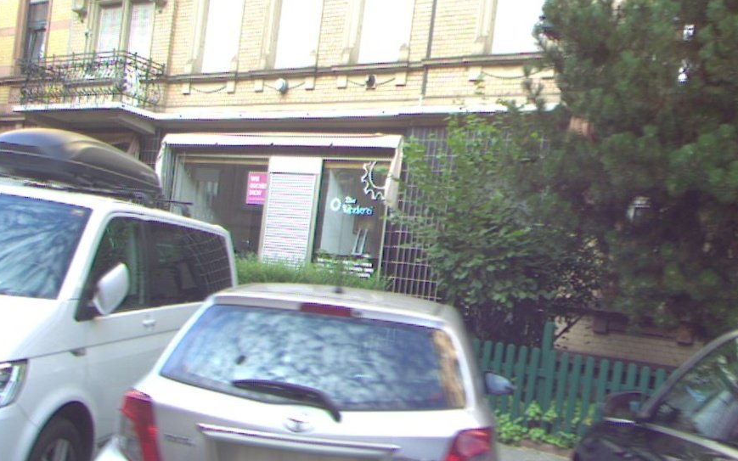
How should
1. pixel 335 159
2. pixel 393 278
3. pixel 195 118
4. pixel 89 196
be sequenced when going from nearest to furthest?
pixel 89 196 < pixel 393 278 < pixel 335 159 < pixel 195 118

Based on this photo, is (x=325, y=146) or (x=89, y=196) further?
(x=325, y=146)

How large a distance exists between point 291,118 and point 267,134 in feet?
2.21

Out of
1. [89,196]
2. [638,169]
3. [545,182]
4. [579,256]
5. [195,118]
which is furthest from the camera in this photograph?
[195,118]

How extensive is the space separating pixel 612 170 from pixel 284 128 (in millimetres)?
9333

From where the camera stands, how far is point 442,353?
3.41 meters

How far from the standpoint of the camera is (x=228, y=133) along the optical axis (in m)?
17.2

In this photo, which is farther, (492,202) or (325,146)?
(325,146)

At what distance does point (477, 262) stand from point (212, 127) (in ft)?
32.1

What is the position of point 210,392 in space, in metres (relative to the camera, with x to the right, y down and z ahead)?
(-0.60, 0.60, 3.24)

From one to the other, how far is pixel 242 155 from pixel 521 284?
29.7 feet

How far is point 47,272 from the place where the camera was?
303 inches

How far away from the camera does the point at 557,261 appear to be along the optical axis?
979 cm

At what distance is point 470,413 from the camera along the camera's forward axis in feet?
10.8

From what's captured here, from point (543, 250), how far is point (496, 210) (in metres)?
0.75

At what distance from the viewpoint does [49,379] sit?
14.6 feet

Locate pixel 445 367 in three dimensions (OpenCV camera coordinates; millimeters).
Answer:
(313, 534, 3369)

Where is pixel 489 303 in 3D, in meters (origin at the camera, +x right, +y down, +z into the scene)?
(1.45, 0.83, 9.87)

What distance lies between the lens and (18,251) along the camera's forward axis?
6297mm

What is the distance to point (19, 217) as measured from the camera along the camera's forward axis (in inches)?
287

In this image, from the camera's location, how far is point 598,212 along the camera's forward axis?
8755 mm

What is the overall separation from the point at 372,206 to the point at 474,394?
1331 cm
